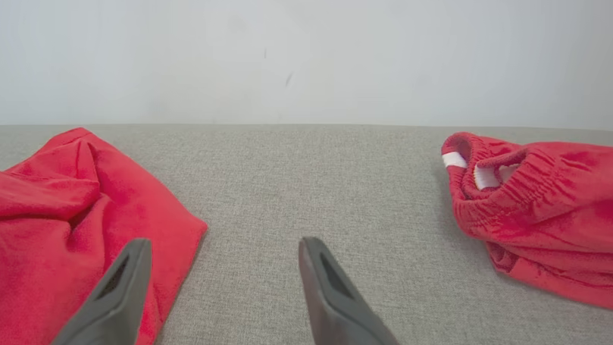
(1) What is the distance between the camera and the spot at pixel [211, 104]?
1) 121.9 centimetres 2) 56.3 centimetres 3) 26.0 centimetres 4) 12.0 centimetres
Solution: 2
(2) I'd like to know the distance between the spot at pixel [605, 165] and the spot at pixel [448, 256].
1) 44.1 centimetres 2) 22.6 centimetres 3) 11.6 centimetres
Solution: 3
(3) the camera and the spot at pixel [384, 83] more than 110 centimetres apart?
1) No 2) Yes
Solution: 1
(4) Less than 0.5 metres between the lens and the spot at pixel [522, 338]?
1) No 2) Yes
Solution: 2
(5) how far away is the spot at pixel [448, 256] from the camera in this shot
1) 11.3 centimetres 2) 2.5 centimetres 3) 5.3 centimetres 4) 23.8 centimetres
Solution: 4
